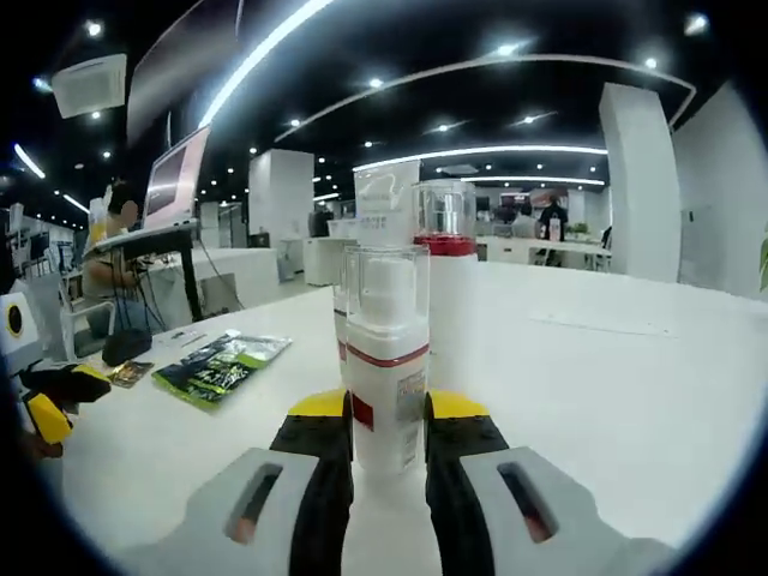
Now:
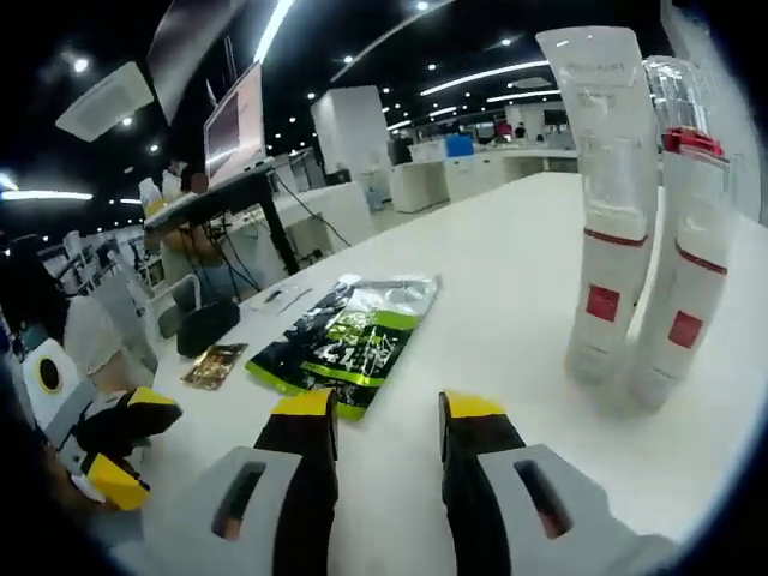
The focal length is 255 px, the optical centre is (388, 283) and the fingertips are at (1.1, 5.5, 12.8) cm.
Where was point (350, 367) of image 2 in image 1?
[216, 383]
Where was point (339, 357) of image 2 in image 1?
[211, 377]
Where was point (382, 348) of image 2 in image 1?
[237, 376]
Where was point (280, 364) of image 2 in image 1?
[174, 377]
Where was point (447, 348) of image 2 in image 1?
[277, 381]
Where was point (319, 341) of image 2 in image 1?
[202, 367]
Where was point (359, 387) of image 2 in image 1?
[216, 393]
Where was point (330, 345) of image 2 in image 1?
[208, 370]
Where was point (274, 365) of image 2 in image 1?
[170, 378]
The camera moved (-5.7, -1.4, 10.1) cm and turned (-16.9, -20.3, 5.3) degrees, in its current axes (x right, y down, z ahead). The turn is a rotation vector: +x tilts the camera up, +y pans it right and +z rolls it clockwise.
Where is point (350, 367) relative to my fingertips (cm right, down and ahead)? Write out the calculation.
Match in image 1: (216, 383)
Lens distortion: too large to triangulate
Depth by eye: about 16.3 cm
Right of the camera: about -2.5 cm
Down from the camera: about 5.6 cm
Offset = (right, down, depth) - fingertips = (-2.5, 5.6, 16.3) - (1.1, 5.5, 12.8) = (-3.6, 0.1, 3.5) cm
Between the fingers? no
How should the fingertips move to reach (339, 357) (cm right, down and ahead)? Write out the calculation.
Match in image 1: (211, 377)
Lens distortion: too large to triangulate
Depth by eye: about 17.6 cm
Right of the camera: about -3.6 cm
Down from the camera: about 5.3 cm
Offset = (right, down, depth) - fingertips = (-3.6, 5.3, 17.6) - (1.1, 5.5, 12.8) = (-4.7, -0.2, 4.8) cm
Between the fingers? no
